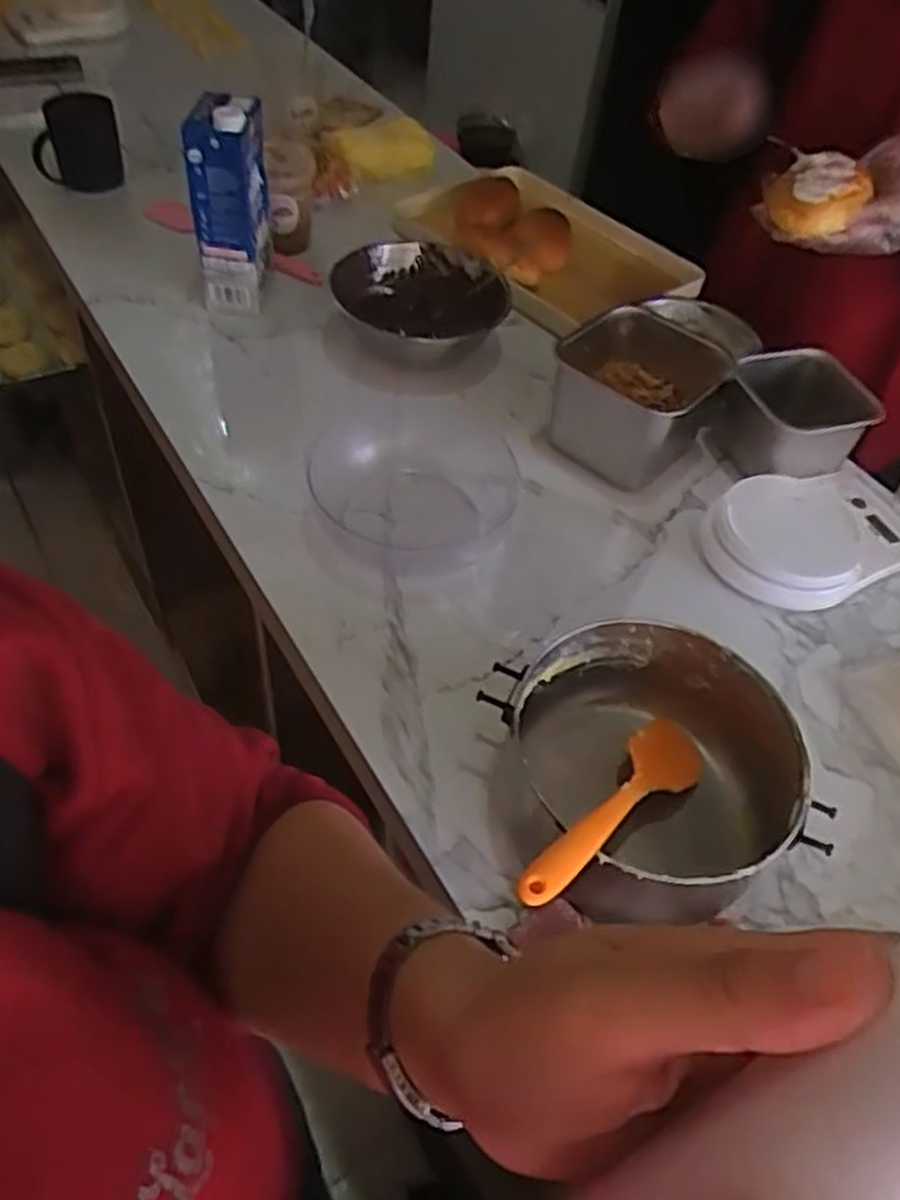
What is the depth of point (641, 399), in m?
0.786
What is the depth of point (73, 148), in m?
1.145
